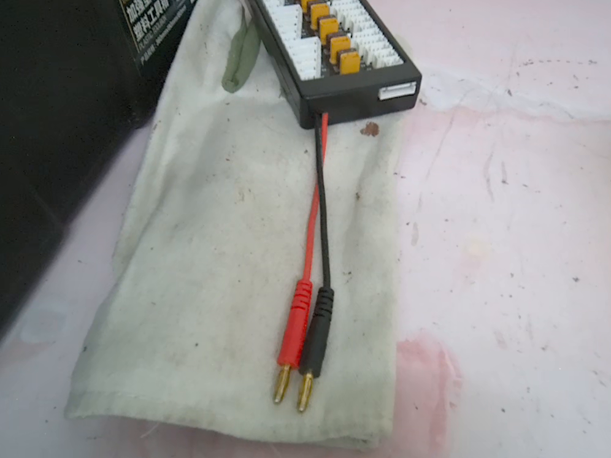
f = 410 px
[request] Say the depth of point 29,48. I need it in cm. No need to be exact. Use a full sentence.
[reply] Looking through the camera, point 29,48 is about 15 centimetres away.
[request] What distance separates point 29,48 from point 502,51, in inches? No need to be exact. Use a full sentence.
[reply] Between point 29,48 and point 502,51, the distance is 10 inches.
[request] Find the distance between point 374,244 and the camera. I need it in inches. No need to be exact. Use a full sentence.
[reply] From the lens, point 374,244 is about 7 inches away.
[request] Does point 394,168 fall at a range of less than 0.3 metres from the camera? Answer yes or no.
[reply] Yes.
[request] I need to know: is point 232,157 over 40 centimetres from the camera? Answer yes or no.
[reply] No.
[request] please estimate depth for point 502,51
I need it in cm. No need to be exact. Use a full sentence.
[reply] The camera sees point 502,51 at a depth of 28 centimetres.
